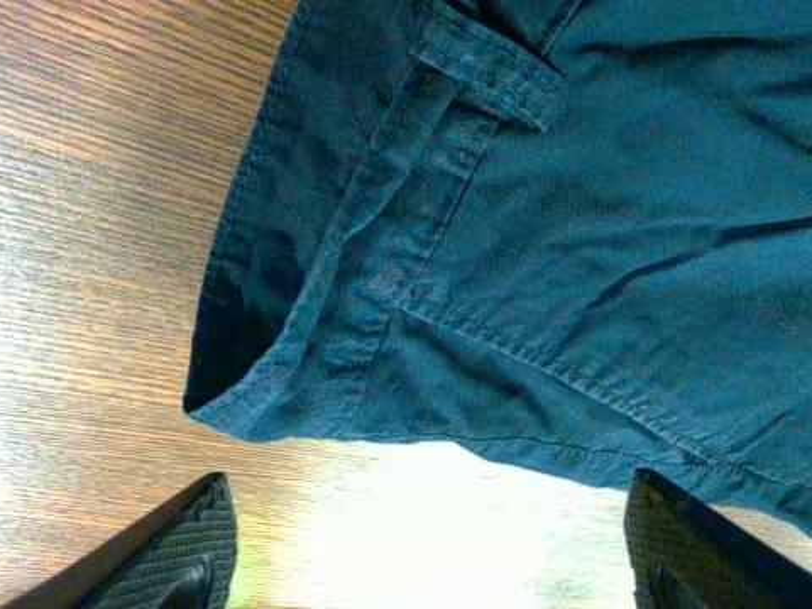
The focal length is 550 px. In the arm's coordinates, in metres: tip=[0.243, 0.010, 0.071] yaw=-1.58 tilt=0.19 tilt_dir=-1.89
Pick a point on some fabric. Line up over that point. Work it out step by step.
Fabric: at (592, 259)
Spot straight below the gripper: (394, 330)
Error right in the image: about 0.058 m
Error up in the image: about 0.013 m
Image right, in the arm's axes = (cos(yaw), sin(yaw)) = (cos(-1.58), sin(-1.58)) = (-0.009, -1.000)
Image up, in the arm's axes = (-sin(yaw), cos(yaw)) = (1.000, -0.009)
Move = error right * image right + error up * image up = 0.058 * (-0.009, -1.000) + 0.013 * (1.000, -0.009) = (0.012, -0.058) m
Goal = tip + move = (0.243, 0.010) + (0.012, -0.058) = (0.255, -0.048) m
Length of the move = sqrt(0.012^2 + (-0.058)^2) = 0.059 m
Lined up before the move (within 0.02 m)? 0.059 >= 0.02, so no
